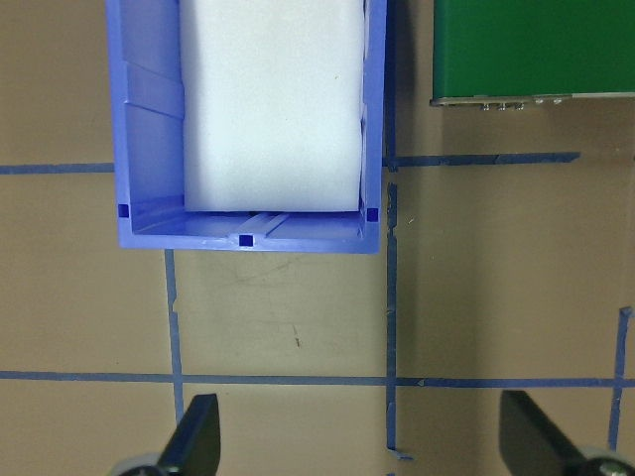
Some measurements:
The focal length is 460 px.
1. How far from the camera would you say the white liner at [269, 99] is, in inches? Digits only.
17.1
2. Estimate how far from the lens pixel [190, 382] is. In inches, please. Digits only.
20.6
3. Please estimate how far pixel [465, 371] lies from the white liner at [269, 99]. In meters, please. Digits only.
0.347
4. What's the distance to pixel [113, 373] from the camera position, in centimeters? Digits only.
52.9
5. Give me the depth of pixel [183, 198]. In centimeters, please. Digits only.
45.0
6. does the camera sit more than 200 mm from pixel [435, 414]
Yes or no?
yes
